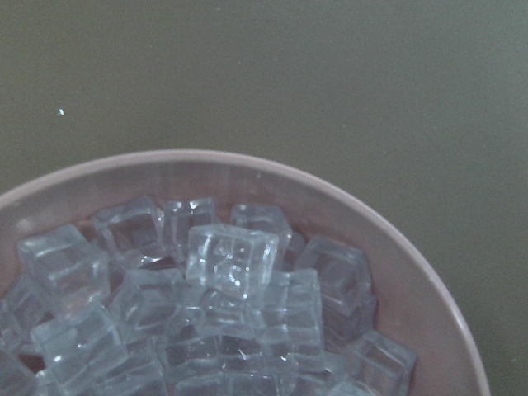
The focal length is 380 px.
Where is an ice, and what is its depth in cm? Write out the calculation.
Pixel: (232, 257)
Opposite edges: (188, 253), (271, 269)
Span in pixels = √((271 − 188)² + (269 − 253)²) = 85 px
True span ≈ 3.1 cm
Depth = focal length × true span ÷ span in pixels = 380 × 3.1 ÷ 85 = 13.9 cm
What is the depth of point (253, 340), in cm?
14.6
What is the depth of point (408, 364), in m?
0.147
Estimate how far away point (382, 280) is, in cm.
15.2
